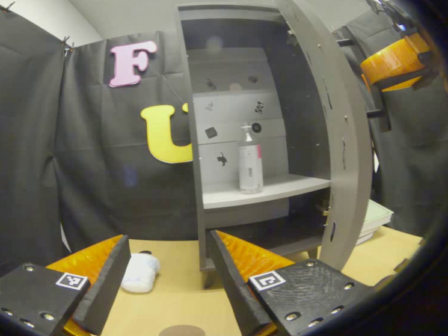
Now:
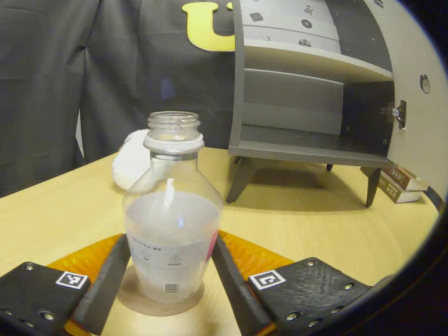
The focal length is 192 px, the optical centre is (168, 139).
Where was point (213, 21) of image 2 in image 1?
[171, 129]
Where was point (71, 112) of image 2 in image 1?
[52, 220]
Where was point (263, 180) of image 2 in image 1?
hidden
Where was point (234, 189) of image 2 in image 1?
[212, 286]
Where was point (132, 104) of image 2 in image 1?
[108, 214]
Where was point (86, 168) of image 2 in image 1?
hidden
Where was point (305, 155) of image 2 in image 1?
hidden
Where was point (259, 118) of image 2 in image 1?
[221, 224]
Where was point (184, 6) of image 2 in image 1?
[142, 112]
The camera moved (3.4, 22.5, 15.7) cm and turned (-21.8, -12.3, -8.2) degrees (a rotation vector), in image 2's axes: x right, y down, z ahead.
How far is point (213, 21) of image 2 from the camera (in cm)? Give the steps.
Same point in image 1: (171, 129)
Lens distortion: too large to triangulate
Depth by eye: about 71.4 cm
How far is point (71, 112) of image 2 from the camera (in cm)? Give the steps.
Same point in image 1: (52, 220)
Lens distortion: too large to triangulate
Depth by eye: about 91.2 cm
